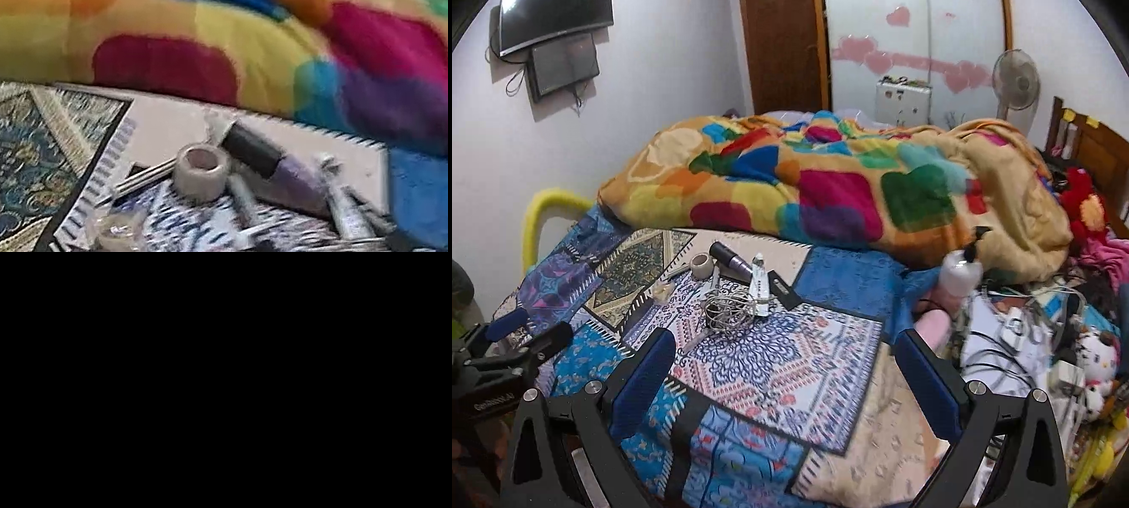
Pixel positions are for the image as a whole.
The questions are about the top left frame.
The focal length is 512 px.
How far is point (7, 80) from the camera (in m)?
0.48
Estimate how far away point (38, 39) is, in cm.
46.7
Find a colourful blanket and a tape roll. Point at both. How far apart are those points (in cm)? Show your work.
Colourful blanket: at (242, 11), depth: about 49.6 cm
Tape roll: at (202, 171), depth: about 34.0 cm
Difference in the image plane: about 17.6 cm
Depth difference = 49.6 - 34.0 = 15.6 cm
Straight-line distance = sqrt(difference in the image plane^2 + depth difference^2) = sqrt(17.6^2 + 15.6^2) = 23.5 cm
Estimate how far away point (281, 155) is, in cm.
35.1
